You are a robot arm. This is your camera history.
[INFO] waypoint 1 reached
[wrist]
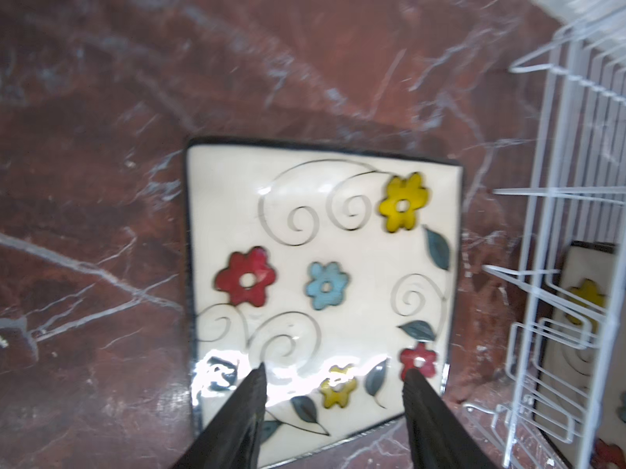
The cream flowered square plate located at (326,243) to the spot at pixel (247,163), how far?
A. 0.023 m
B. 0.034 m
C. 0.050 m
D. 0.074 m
D
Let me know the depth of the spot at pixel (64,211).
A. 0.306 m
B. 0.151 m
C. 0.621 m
B
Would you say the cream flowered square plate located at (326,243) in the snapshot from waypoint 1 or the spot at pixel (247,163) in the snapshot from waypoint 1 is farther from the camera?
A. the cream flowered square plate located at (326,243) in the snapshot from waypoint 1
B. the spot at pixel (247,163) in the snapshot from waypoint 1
A
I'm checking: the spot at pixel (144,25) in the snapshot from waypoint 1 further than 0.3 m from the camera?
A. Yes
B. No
B
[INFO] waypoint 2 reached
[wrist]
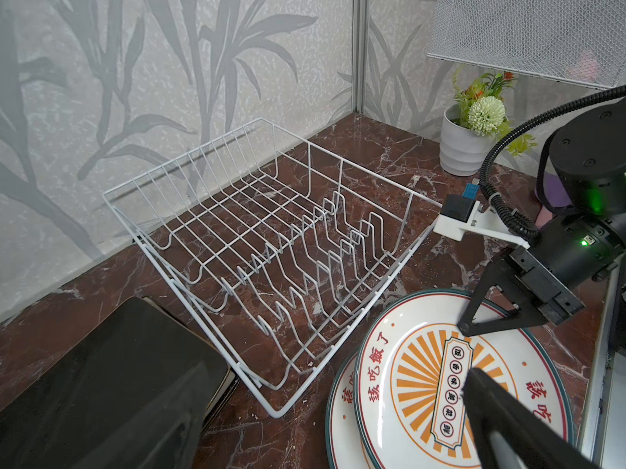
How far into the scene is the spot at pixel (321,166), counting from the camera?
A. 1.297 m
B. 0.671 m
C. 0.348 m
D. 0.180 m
B
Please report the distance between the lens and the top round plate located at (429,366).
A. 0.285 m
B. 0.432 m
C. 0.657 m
A
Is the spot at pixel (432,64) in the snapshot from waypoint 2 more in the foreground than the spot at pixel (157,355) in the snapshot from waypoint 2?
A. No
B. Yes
A
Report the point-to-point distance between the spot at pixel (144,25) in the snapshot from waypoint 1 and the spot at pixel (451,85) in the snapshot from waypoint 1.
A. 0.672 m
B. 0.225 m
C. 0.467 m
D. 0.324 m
B
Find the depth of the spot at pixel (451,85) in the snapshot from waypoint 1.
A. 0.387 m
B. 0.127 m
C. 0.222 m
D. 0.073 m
C
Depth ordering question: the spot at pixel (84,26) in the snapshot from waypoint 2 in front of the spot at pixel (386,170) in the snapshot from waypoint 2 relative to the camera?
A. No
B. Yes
B
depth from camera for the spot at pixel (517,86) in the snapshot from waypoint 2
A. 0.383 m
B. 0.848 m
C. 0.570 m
C
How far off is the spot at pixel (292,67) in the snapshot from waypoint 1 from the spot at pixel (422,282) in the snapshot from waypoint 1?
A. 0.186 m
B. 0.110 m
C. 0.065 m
A
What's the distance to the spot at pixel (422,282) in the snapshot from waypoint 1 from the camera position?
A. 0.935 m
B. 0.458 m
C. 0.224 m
C
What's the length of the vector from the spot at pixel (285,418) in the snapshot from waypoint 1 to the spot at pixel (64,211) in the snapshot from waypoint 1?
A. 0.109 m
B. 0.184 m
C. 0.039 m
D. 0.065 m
B
